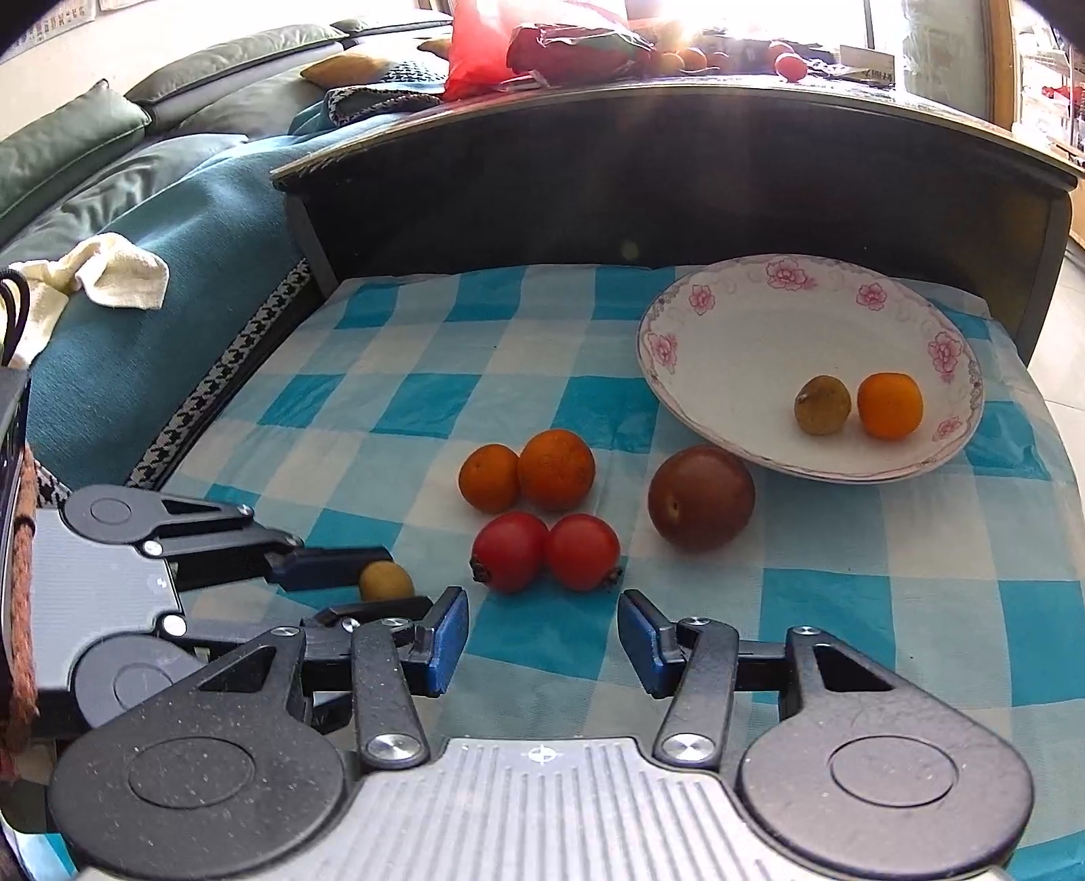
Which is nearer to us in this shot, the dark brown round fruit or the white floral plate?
The dark brown round fruit
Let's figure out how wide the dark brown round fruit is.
39 millimetres
